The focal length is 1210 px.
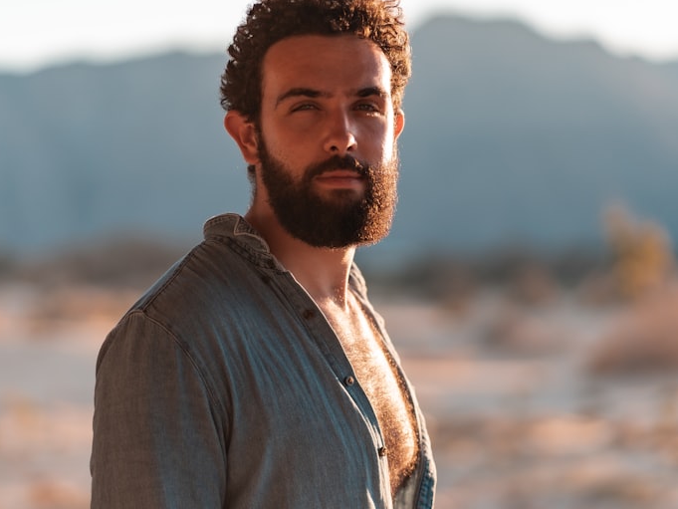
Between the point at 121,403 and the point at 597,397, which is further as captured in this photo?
the point at 597,397

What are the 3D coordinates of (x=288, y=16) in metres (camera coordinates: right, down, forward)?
(-0.08, -0.39, 1.99)

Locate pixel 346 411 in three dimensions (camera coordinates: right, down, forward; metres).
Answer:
(0.01, 0.24, 1.81)

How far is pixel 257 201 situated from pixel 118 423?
0.55 meters

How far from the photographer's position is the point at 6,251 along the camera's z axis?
4728 cm

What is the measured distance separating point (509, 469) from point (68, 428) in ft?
15.4

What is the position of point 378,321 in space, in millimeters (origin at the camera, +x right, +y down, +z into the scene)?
(76, 127, 2297)

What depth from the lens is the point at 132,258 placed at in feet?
121

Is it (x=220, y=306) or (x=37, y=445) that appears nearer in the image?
(x=220, y=306)

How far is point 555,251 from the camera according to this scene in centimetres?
4537

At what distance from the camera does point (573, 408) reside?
13817mm

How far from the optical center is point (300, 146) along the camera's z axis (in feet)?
6.41

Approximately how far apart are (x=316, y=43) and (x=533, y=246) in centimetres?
4337

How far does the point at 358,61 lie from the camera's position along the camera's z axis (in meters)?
1.97

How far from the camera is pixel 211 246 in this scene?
1919 millimetres

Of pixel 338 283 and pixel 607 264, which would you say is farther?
pixel 607 264

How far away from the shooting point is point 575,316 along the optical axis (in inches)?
976

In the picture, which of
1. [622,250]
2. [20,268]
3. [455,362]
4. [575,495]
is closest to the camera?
[575,495]

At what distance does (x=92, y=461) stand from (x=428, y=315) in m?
23.2

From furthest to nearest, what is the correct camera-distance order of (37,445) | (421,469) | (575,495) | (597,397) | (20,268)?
(20,268) > (597,397) > (37,445) > (575,495) > (421,469)

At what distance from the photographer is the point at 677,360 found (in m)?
15.8

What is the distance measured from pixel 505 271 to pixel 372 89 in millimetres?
35844

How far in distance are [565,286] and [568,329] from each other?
558 inches
